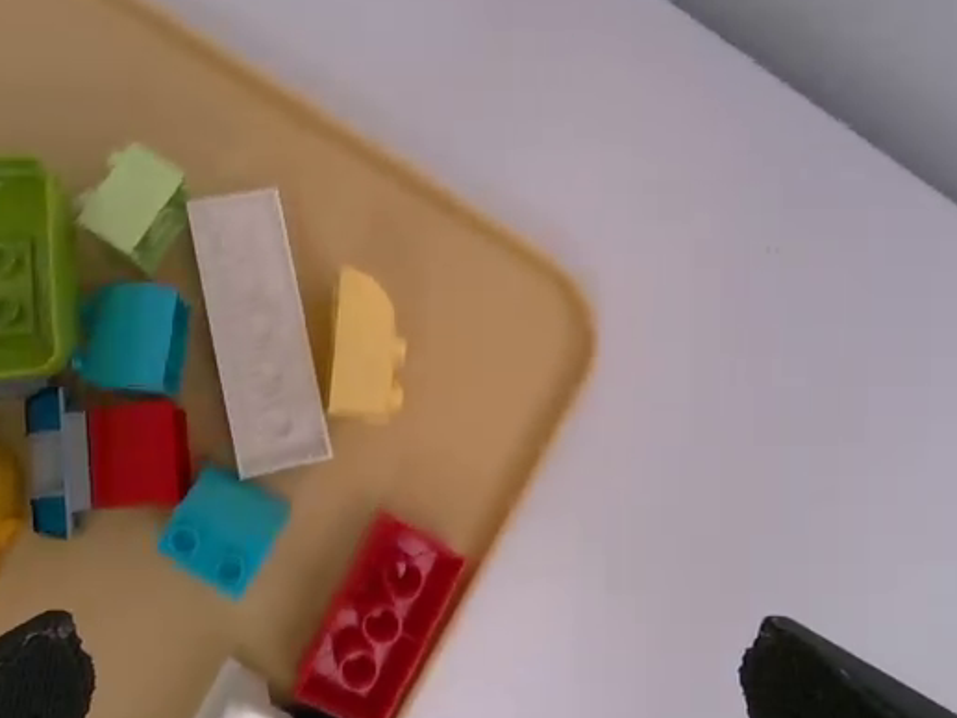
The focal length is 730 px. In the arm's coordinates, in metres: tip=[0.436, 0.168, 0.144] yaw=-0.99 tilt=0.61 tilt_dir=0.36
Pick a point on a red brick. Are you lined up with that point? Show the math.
Red brick: at (385, 626)
Spot straight below the gripper: (342, 554)
Gap right in the image: about 0.013 m
Gap up in the image: about -0.022 m
Image right, in the arm's axes = (cos(yaw), sin(yaw)) = (cos(-0.99), sin(-0.99)) = (0.549, -0.836)
Image up, in the arm's axes = (-sin(yaw), cos(yaw)) = (0.836, 0.549)
Move = gap right * image right + gap up * image up = 0.013 * (0.549, -0.836) + (-0.022) * (0.836, 0.549) = (-0.011, -0.023) m
Target = tip + move = (0.436, 0.168) + (-0.011, -0.023) = (0.425, 0.145) m
Length of the move = sqrt((-0.011)^2 + (-0.023)^2) = 0.025 m
Lined up (within 0.02 m)? 0.025 >= 0.02, so no
